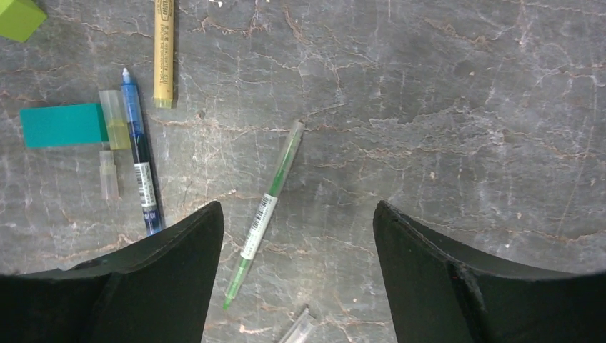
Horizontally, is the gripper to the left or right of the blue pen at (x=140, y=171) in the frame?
Right

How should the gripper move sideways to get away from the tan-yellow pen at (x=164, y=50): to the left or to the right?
Right

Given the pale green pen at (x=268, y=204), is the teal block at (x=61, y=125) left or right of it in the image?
Left

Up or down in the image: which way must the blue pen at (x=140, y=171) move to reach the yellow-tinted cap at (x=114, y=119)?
Up

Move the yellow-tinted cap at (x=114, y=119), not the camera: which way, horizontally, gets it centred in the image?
Right

